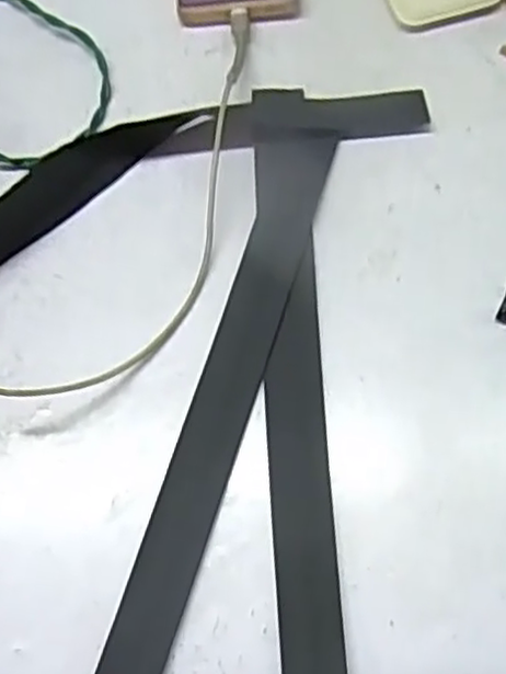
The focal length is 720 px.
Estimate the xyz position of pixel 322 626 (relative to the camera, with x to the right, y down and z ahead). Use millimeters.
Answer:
(32, 136, 321)

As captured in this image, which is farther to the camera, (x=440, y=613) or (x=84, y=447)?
(x=84, y=447)

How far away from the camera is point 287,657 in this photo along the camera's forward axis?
0.317 metres

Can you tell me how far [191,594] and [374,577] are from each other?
9.0 centimetres

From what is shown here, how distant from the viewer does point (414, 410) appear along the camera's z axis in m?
0.374

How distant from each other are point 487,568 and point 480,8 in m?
0.342

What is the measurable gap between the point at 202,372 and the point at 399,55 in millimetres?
232

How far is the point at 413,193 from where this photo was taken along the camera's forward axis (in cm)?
43.1

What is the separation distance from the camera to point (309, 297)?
0.405m

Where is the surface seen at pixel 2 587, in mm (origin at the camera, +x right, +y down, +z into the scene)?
(-123, 124, 351)

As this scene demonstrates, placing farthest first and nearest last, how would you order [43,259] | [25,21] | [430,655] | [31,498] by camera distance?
[25,21]
[43,259]
[31,498]
[430,655]

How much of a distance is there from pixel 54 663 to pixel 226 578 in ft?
0.295

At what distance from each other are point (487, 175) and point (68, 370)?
261mm

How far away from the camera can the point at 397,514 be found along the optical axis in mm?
348

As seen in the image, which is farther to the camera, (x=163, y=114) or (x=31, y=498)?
(x=163, y=114)

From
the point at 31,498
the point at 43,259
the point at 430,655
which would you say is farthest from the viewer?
the point at 43,259

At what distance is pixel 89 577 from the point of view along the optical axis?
1.139 ft

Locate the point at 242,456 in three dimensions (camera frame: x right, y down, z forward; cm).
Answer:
(-0.5, 6.2, 36.8)

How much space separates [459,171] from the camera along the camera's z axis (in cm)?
43.4

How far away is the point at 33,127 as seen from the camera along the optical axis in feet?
1.555

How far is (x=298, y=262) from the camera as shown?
16.36 inches

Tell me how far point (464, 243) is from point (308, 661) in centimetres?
24.3

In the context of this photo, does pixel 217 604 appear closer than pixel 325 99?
Yes
